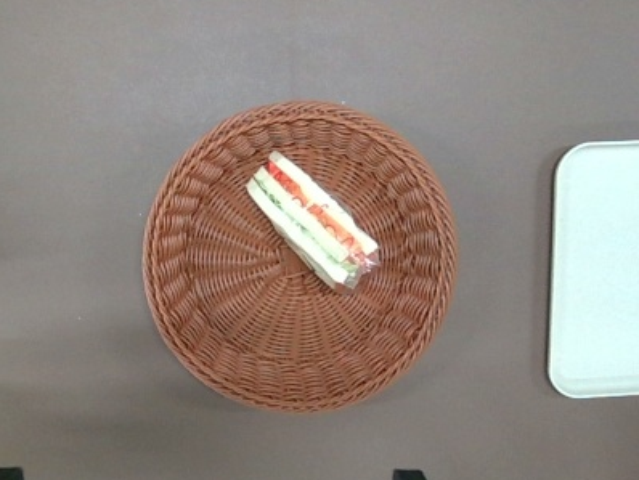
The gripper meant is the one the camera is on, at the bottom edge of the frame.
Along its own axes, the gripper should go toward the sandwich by 5.9 cm right and 4.0 cm up.
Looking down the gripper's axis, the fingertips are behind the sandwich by 38.3 cm.
